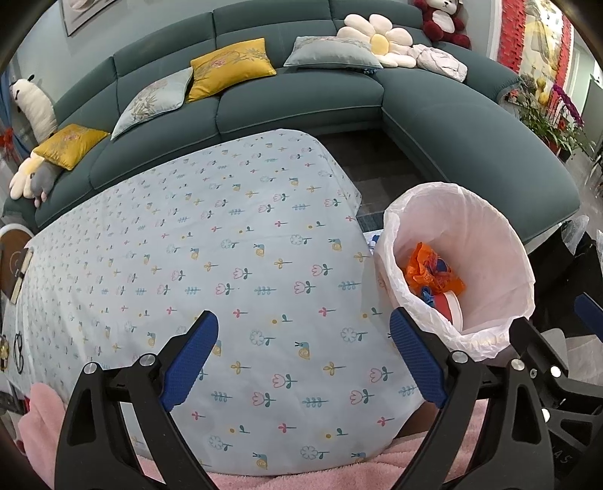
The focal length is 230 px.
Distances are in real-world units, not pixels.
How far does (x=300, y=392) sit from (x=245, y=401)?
2.28 inches

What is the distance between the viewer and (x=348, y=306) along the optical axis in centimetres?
24.4

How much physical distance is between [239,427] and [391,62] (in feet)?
4.927

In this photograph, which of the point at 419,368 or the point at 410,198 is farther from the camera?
the point at 410,198

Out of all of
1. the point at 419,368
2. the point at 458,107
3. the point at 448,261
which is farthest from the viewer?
the point at 458,107

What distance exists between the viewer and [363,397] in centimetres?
18.8

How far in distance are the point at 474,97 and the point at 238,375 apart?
1.268m

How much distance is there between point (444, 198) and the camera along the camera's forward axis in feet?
1.017

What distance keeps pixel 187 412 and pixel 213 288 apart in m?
0.159

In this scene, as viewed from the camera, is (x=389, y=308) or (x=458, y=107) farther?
(x=458, y=107)

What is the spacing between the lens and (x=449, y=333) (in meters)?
0.179

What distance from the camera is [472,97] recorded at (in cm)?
66.6

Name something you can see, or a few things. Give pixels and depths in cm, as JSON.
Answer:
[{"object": "flowered tablecloth", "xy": [226, 244], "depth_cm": 30.7}, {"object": "white bag", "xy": [490, 233], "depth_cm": 29.2}, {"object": "orange plastic bag", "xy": [426, 269], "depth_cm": 35.9}, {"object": "teal corner sofa", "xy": [302, 101], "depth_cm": 76.5}]

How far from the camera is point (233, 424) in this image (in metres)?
0.179

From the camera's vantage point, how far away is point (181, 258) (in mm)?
303

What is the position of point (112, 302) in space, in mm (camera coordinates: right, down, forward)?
(-301, 91, 267)

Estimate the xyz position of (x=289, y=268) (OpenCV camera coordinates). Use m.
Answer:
(-0.016, 0.028, 0.278)

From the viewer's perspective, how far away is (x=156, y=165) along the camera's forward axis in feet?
2.576
